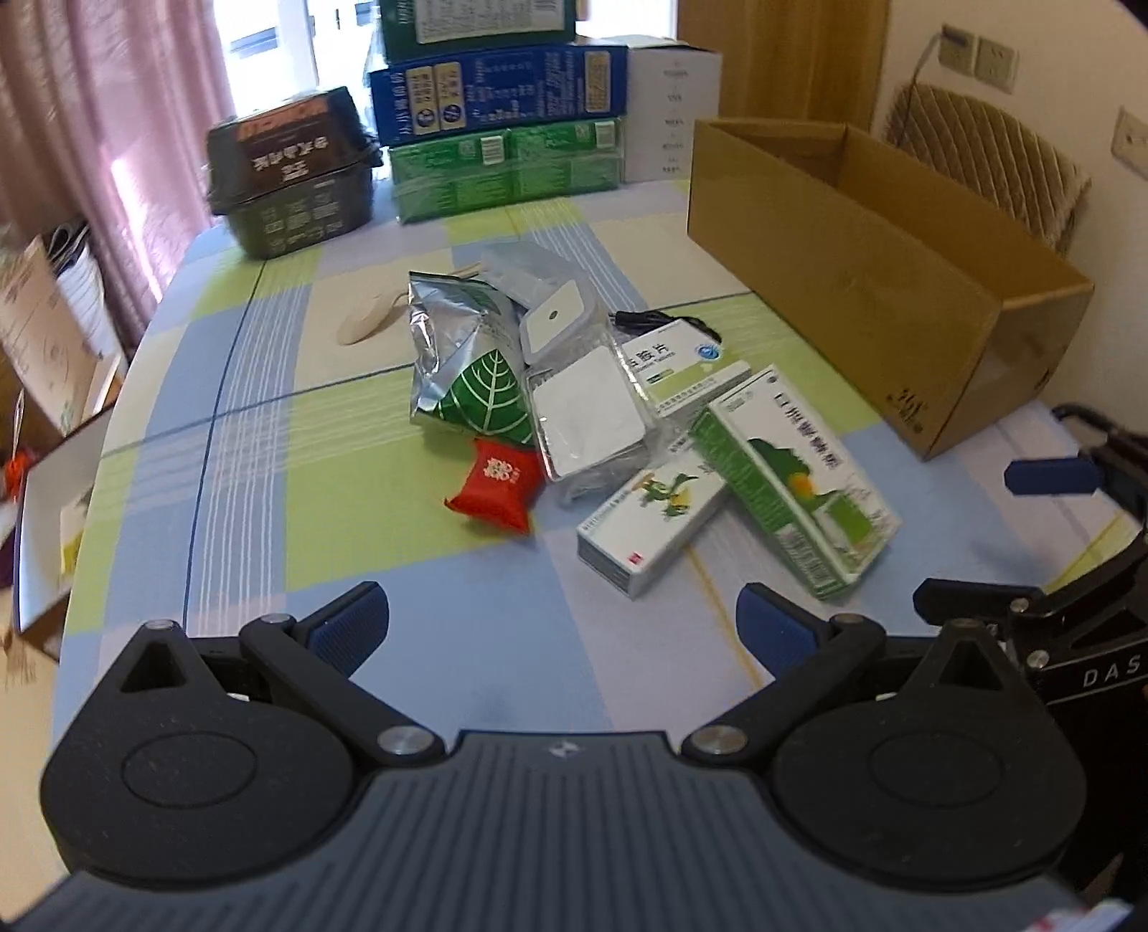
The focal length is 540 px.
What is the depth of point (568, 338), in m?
0.334
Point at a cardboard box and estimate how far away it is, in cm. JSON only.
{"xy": [930, 299], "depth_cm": 25.3}
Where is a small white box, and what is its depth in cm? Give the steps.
Location: (659, 509)
Edge pixels: (597, 571), (711, 466)
Size in the image = √((711 − 597)² + (571 − 466)²) = 155 px
Actual size ≈ 8.0 cm
Distance = focal length × actual size ÷ size in the image = 540 × 8.0 ÷ 155 = 27.9 cm
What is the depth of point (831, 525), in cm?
23.1
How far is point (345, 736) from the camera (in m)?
0.060
